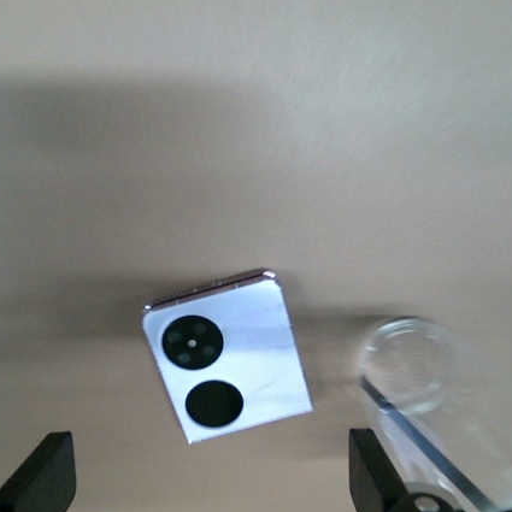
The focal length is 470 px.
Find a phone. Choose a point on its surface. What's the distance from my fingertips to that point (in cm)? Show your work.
Where the fingertips would meet: pixel (212, 437), depth: about 16.4 cm
Phone: pixel (222, 341), depth: about 24.9 cm
Ahead = object depth - fingertip depth = 24.9 - 16.4 = 8.5 cm
Right of the fingertips: about 0.0 cm
Down from the fingertips: about -2.1 cm
Total distance = sqrt(ahead^2 + right^2 + down^2) = sqrt(8.5^2 + 0.0^2 + (-2.1)^2) = 8.8 cm
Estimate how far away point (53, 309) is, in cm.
24.9
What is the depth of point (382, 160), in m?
0.233
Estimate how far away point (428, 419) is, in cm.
28.6
